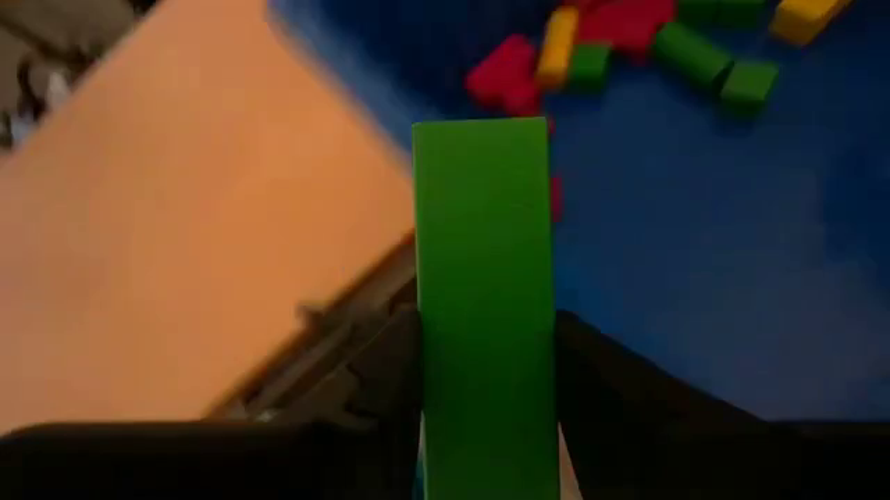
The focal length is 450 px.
> In the picture, is moving to the small green block at <588, 67> from the centre a move towards or away from the left edge?
away from
> If a marble started at the small green block at <588, 67> and rolled straight toward the right edge of the photo, would it cross the photo's centre line?
no
> Suppose the small green block at <588, 67> and the long green block at <480, 157> were shifted, keeping their distances from the camera, so it looked straight through both. Which would be in front, the small green block at <588, 67> or the long green block at <480, 157>?
the long green block
